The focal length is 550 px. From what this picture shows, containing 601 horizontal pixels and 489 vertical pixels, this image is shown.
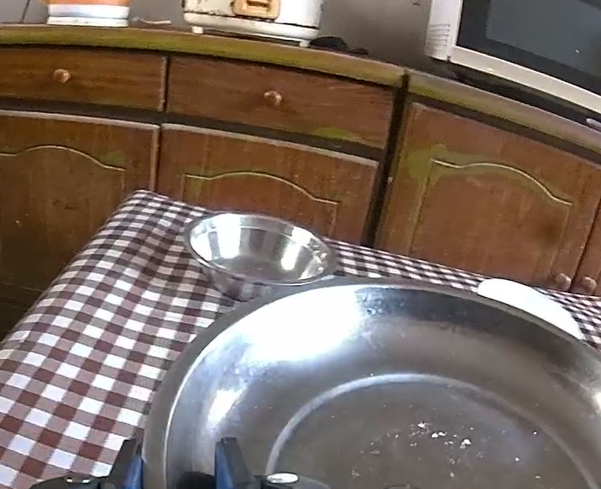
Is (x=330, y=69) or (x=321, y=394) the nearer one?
(x=321, y=394)

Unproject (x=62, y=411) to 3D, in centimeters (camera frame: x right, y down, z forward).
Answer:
(-17.2, 12.0, 36.0)

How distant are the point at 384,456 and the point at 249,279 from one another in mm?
374

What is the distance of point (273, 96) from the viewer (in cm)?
84.6

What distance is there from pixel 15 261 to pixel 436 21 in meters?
0.989

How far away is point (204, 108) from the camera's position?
87.6 cm

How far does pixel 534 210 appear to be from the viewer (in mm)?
880

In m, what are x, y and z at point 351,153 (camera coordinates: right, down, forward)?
(0.087, -0.149, 0.892)

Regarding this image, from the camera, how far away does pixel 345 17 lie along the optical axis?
1.242 meters

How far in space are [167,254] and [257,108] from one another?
346 mm

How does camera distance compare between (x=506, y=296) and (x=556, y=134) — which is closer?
(x=506, y=296)

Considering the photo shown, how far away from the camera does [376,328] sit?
0.223 metres

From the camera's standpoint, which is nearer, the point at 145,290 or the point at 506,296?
the point at 145,290

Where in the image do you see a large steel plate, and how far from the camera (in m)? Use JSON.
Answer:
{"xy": [429, 416], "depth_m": 0.203}

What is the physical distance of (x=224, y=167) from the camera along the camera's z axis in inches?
35.74

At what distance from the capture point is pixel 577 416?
0.203 meters

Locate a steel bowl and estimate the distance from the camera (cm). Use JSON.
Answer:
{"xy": [259, 253], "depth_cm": 63.3}

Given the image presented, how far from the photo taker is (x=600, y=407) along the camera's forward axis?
20.1cm

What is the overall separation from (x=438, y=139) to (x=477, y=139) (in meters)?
0.065

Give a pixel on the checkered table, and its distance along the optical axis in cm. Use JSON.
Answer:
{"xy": [67, 357], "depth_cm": 41.3}
